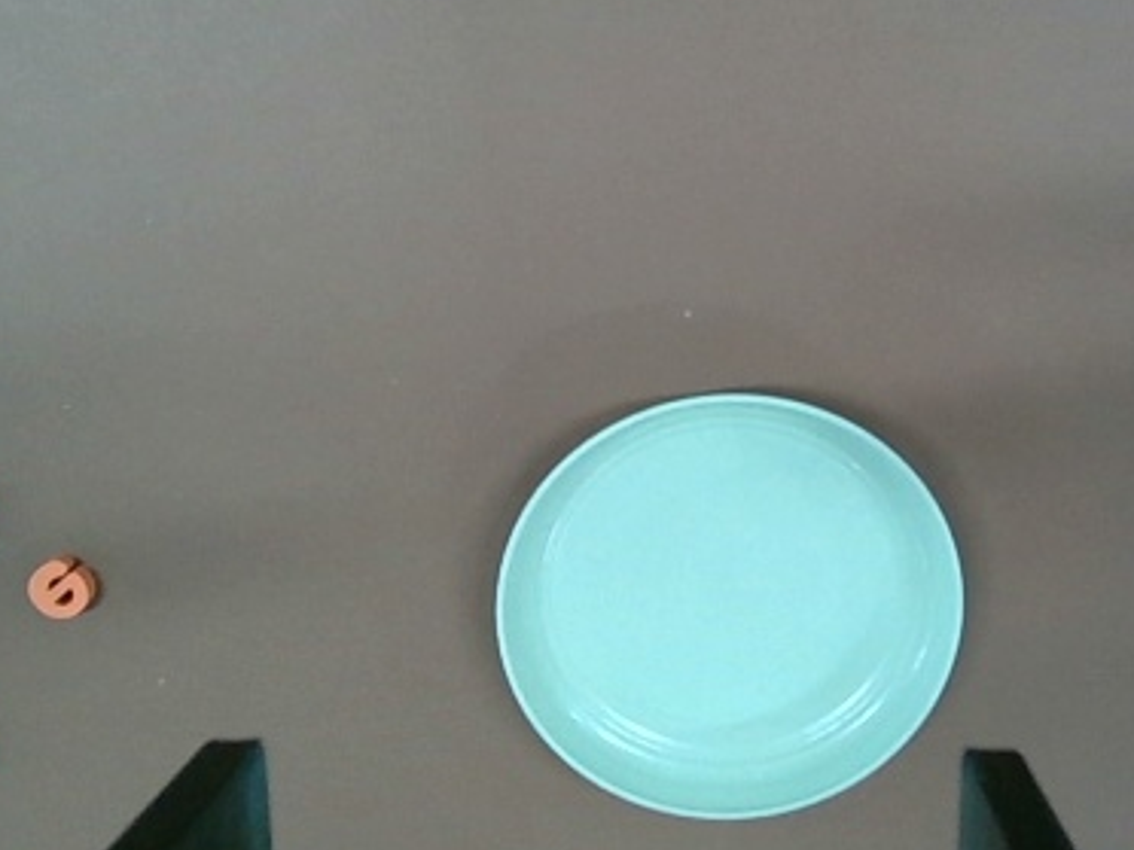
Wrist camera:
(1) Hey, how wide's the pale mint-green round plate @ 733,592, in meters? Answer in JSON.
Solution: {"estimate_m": 0.198}
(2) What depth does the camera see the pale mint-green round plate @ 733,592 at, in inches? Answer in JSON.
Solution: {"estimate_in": 20.4}
